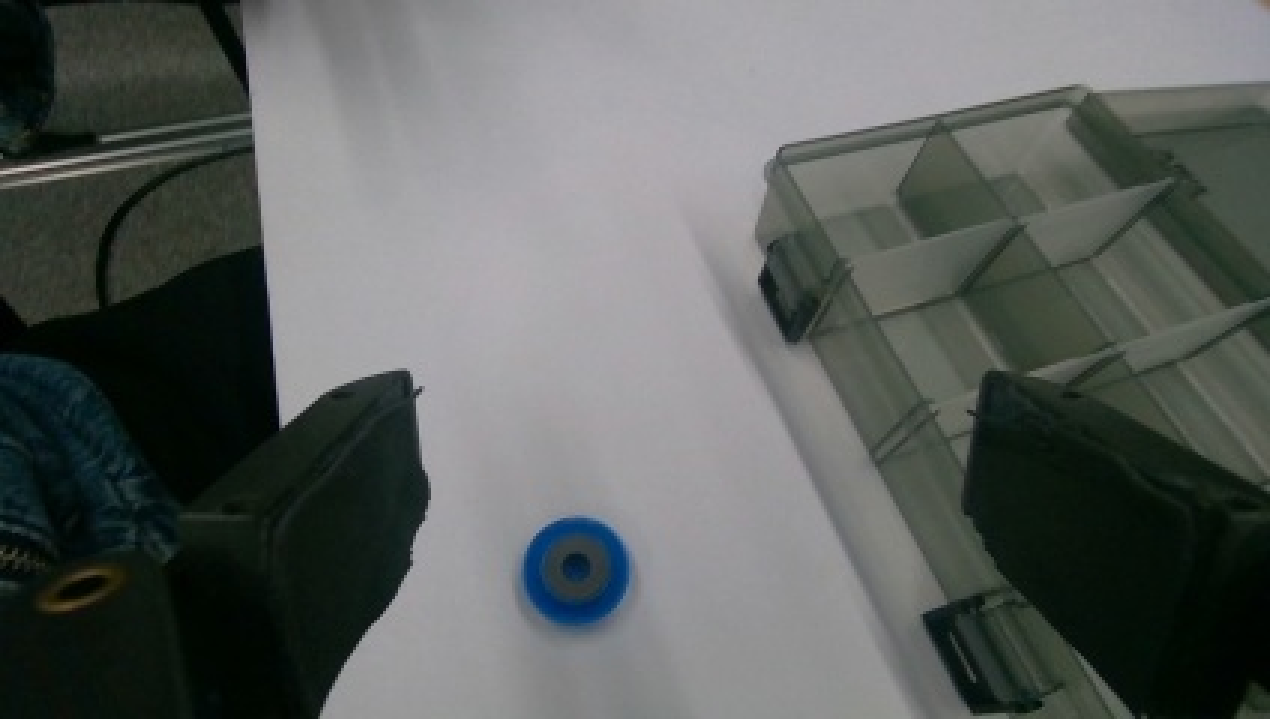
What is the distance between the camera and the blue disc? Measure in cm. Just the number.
18
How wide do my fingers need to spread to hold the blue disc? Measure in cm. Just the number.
3
